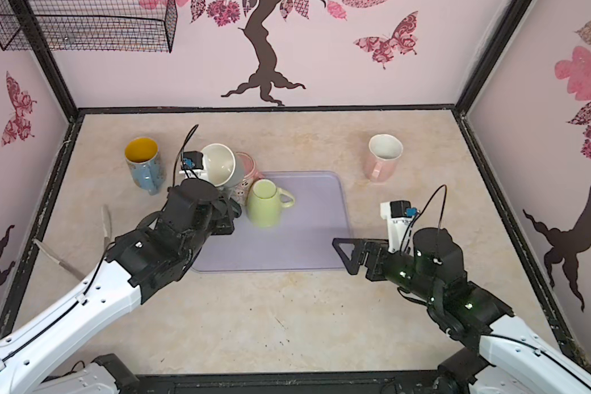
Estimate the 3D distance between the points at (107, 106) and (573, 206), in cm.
122.4
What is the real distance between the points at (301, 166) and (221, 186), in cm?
39.5
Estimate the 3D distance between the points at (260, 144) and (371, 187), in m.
0.32
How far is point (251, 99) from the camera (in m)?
1.25
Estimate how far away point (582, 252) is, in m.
0.85
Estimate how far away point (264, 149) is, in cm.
114.3
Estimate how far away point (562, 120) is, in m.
0.88
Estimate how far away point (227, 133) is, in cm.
119.4
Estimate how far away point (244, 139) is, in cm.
117.3
